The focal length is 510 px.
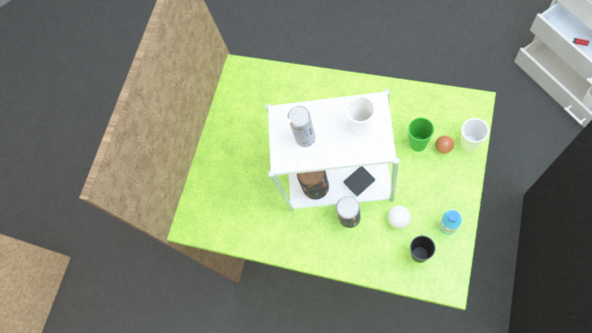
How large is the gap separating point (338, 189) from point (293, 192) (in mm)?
141

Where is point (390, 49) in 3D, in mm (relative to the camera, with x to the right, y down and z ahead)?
(511, -637, 2796)

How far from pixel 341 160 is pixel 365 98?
6.56 inches

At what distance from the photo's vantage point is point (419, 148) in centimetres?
156.2

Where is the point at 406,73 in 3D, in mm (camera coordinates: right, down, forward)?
(583, -492, 2731)

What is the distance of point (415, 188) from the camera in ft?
5.116

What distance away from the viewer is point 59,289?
8.515 ft

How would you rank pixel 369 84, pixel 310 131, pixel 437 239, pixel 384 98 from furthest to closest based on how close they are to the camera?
pixel 369 84 > pixel 437 239 > pixel 384 98 > pixel 310 131

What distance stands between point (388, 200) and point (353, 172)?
0.133 m

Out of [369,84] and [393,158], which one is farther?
[369,84]

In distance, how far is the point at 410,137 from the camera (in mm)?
1509

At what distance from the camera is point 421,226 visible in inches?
59.76

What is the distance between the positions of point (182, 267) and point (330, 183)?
1248 millimetres

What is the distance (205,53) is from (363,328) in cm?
141.3

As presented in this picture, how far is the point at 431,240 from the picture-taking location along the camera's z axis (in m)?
1.399

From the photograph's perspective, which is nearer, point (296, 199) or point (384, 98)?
point (384, 98)

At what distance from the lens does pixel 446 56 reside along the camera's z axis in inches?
107.53

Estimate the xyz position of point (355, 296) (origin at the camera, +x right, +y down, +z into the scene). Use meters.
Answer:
(0.273, 0.599, 2.374)

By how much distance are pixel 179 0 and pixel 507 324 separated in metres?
1.877

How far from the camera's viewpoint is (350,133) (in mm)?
1290

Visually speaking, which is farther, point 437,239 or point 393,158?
point 437,239

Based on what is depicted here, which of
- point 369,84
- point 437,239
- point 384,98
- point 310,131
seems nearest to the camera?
point 310,131

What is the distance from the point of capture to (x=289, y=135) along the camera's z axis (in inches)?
51.69
